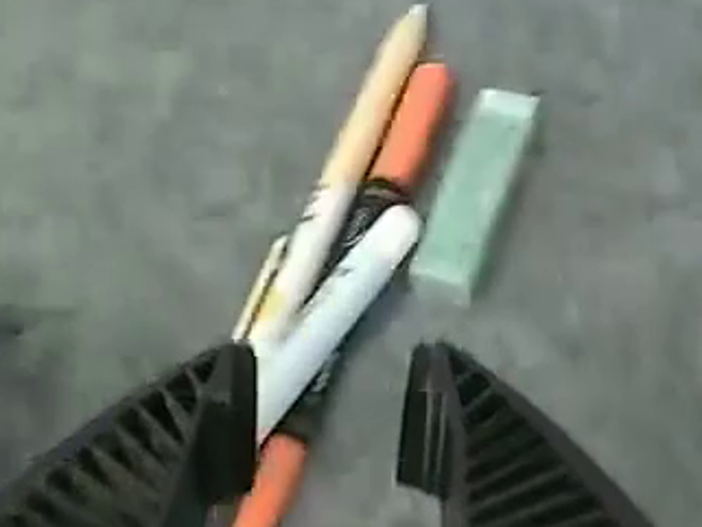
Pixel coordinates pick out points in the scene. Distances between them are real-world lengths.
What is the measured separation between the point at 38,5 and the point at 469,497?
274 mm

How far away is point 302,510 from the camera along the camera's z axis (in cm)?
24.6

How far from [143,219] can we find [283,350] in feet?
0.23

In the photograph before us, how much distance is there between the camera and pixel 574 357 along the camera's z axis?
25.4cm

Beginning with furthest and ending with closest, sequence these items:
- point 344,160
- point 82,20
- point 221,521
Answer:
point 82,20, point 344,160, point 221,521

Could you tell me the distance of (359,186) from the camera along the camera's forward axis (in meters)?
0.28

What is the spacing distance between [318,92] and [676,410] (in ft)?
0.44

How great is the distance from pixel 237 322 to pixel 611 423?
0.10m

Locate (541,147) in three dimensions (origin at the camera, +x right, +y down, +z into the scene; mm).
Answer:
(55, -33, 281)

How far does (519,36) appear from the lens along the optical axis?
29.8 cm

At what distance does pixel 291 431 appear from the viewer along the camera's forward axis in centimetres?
24.9

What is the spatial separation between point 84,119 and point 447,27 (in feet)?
0.38

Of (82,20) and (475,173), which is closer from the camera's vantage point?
(475,173)

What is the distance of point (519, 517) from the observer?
0.316ft

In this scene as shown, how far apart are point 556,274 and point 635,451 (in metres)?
0.05

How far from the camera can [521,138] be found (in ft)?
0.89

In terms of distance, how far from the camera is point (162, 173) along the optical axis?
0.953 feet

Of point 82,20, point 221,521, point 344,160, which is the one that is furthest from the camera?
point 82,20

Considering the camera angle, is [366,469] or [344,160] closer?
[366,469]

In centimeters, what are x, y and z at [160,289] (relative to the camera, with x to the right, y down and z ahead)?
(-5.3, 0.7, 27.4)

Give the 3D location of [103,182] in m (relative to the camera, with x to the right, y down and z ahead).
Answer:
(-0.073, -0.024, 0.291)

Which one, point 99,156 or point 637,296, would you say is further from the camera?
point 99,156

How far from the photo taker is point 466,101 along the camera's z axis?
11.42 inches
